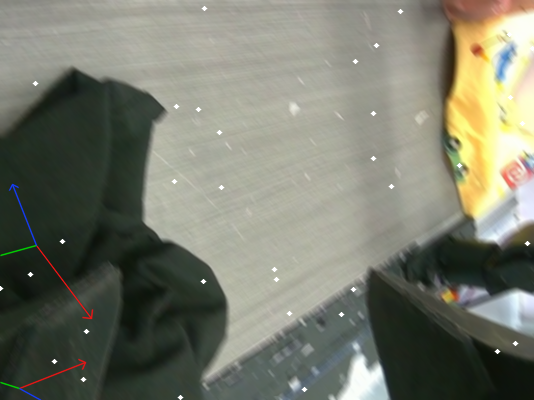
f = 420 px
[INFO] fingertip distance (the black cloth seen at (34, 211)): 104 millimeters
